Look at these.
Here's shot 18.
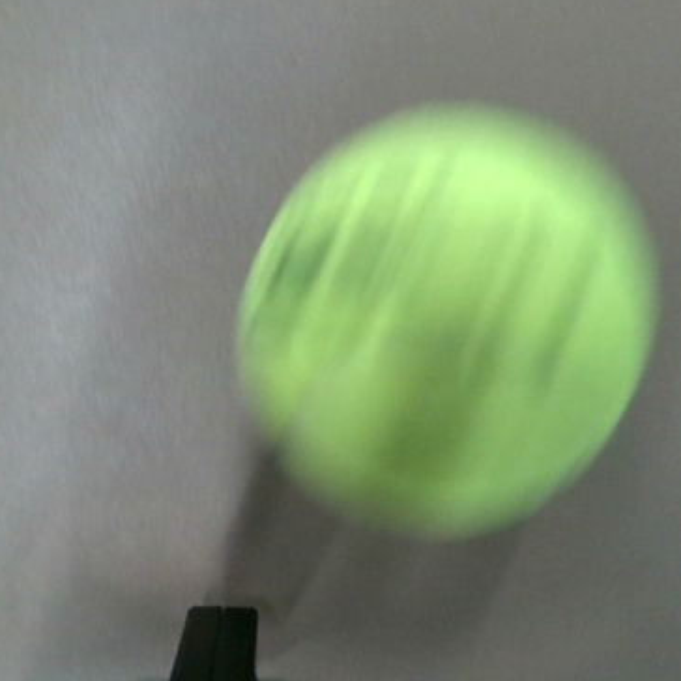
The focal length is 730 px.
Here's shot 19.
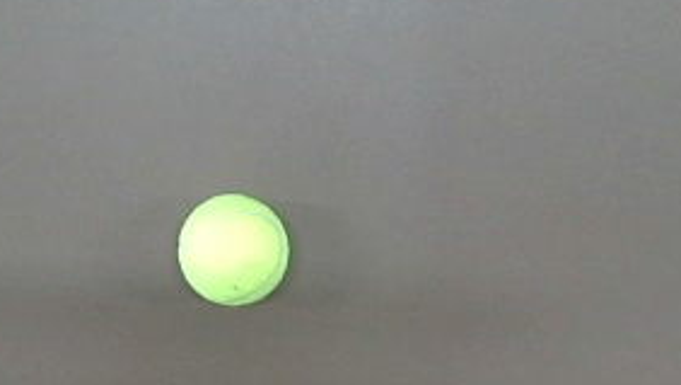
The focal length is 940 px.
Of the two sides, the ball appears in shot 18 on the right.
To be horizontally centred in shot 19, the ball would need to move right.
